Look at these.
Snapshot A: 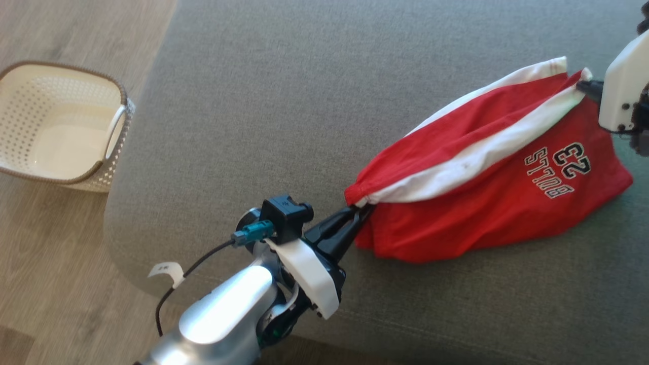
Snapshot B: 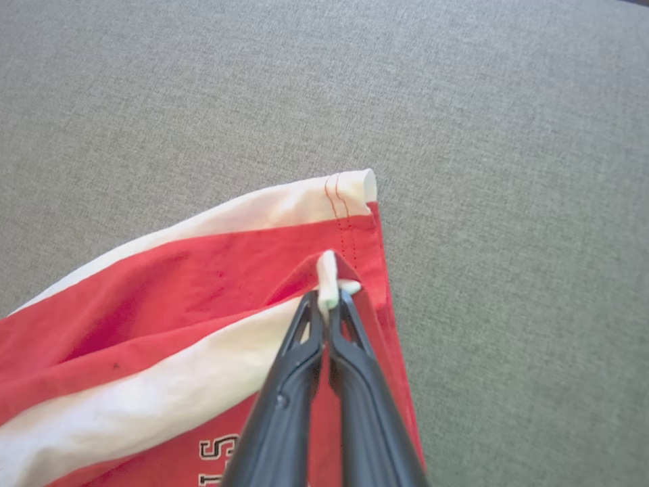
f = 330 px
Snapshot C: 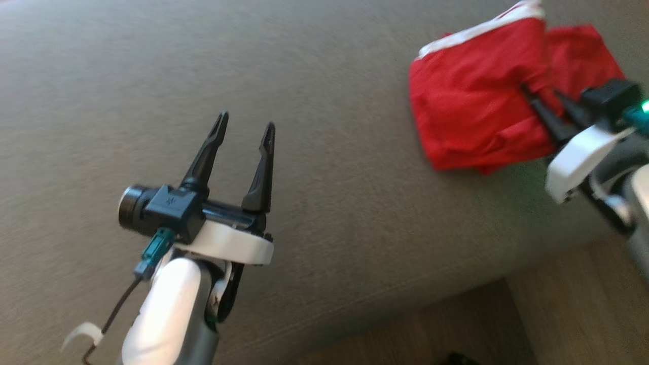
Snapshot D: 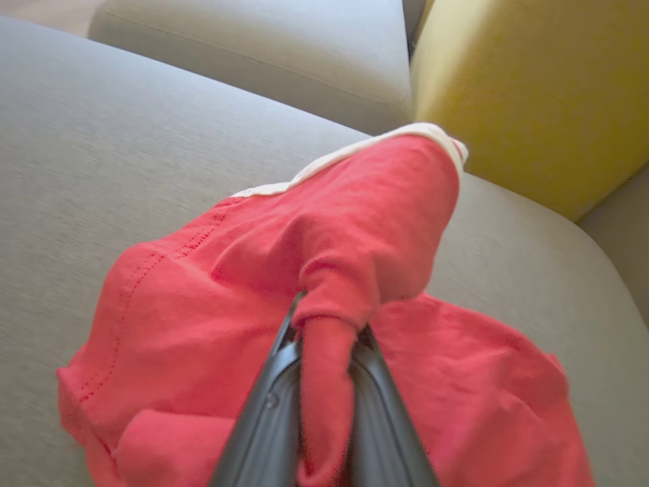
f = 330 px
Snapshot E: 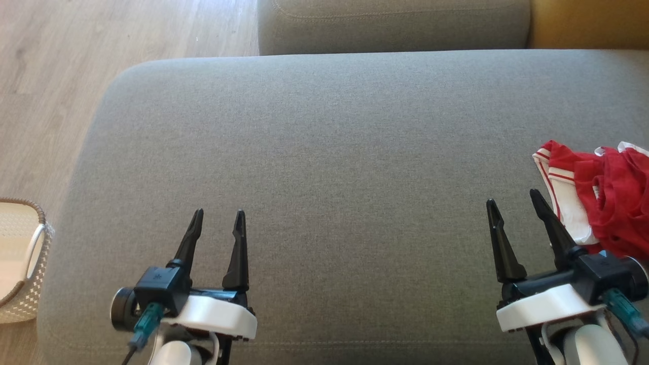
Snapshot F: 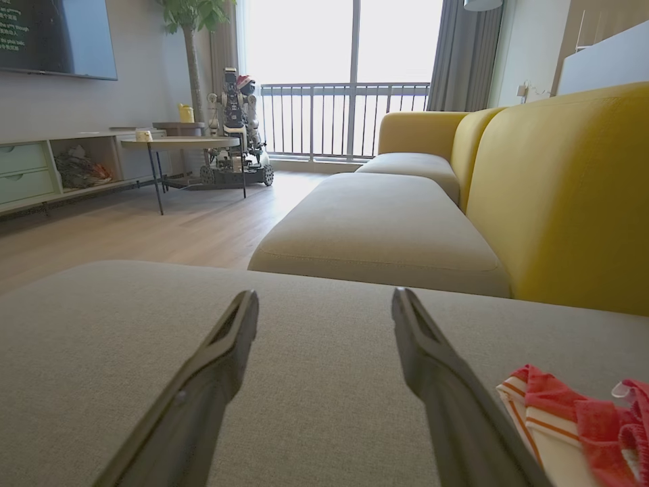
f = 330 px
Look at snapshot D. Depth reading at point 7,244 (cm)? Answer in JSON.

{"estimate_cm": 20.9}

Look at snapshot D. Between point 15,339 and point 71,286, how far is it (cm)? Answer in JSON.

{"estimate_cm": 4.1}

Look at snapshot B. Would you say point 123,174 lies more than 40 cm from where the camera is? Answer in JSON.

{"estimate": false}

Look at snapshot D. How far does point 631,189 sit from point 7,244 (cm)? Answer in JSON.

{"estimate_cm": 71.6}

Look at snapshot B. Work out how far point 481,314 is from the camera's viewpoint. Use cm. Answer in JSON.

{"estimate_cm": 14.2}

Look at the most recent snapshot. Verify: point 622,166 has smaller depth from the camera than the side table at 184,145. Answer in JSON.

{"estimate": true}

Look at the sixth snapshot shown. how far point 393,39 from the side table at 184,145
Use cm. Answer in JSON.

{"estimate_cm": 263.4}

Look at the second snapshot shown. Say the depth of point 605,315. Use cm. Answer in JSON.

{"estimate_cm": 13.1}

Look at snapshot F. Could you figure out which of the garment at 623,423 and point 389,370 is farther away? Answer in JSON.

{"estimate": "point 389,370"}

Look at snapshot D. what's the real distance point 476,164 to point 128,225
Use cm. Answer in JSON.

{"estimate_cm": 47.6}

